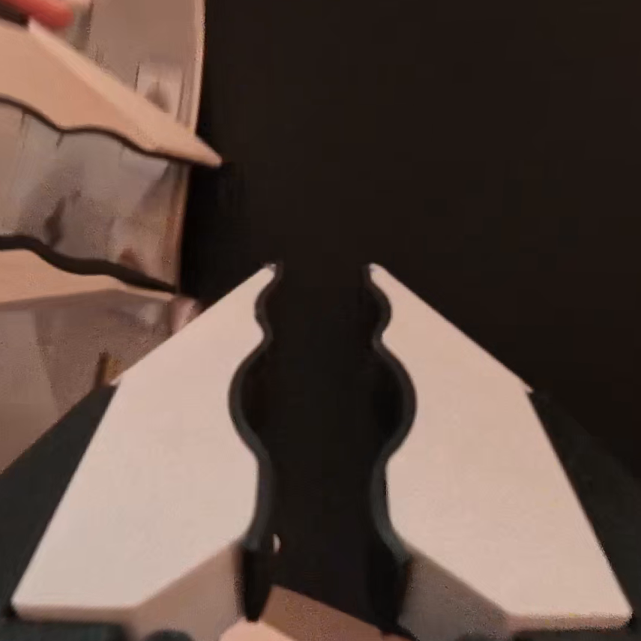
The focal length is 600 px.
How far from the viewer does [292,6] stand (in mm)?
162

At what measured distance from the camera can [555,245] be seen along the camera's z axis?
5.09 inches

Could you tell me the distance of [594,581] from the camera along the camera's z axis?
0.07m

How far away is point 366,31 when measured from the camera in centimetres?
14.8

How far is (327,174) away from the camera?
0.17 metres

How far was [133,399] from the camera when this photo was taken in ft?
0.30

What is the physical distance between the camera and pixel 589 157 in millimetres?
121

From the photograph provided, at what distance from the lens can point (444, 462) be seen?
8.1 cm

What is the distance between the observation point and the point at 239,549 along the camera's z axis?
0.07 m
